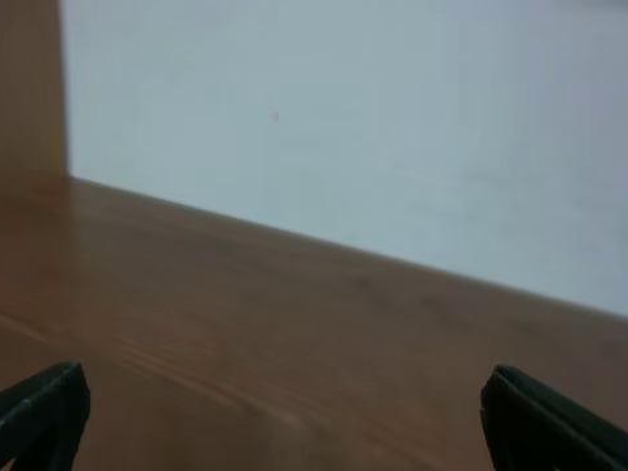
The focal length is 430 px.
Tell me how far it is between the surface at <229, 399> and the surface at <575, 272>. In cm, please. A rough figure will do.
47 centimetres

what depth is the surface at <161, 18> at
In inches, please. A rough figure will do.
22 inches

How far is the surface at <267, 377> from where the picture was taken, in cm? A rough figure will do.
37 centimetres

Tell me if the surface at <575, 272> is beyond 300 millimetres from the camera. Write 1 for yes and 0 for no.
1

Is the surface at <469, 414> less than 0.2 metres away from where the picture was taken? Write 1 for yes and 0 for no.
0

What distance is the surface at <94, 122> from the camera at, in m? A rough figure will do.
0.64 metres

